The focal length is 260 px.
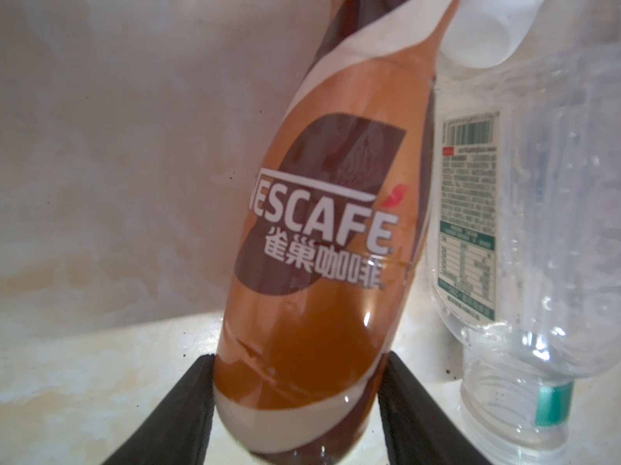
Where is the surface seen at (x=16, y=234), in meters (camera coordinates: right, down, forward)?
(-0.105, 0.001, 0.085)

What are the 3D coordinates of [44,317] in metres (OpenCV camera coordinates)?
(-0.103, 0.031, 0.094)

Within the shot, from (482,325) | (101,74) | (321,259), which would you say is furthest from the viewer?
(482,325)

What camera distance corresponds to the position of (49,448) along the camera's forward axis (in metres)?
0.11

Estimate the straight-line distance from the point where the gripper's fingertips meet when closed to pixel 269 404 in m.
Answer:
0.03

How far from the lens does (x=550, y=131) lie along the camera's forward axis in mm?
89

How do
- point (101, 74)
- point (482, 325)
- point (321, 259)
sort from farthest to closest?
1. point (482, 325)
2. point (101, 74)
3. point (321, 259)

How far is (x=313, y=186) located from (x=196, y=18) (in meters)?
0.08

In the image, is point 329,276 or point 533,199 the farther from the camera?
point 533,199

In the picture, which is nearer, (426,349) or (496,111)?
(496,111)

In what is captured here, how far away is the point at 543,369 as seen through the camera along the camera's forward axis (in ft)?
0.36

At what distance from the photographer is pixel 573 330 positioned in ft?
0.33

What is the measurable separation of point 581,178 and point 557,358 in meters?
0.06

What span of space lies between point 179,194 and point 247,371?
66 mm

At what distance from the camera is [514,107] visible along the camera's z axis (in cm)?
9.3

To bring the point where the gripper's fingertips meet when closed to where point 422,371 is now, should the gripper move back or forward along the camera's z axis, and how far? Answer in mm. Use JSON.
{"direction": "forward", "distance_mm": 64}

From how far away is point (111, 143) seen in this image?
0.287 feet

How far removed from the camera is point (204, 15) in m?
0.09

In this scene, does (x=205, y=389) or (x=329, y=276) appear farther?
(x=205, y=389)

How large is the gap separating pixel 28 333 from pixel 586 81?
0.21 metres

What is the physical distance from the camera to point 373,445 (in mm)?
163

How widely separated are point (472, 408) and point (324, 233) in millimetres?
145

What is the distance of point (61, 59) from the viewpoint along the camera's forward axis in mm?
78

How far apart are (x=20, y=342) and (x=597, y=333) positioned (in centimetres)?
21.4

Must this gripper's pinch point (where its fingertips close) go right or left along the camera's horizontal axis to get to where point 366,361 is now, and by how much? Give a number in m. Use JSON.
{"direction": "right", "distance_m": 0.021}

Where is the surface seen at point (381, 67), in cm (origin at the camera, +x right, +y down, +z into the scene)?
(1.7, -3.7, 6.1)

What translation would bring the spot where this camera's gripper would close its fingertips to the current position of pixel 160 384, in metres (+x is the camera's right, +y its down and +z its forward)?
(-0.061, 0.017, 0.017)
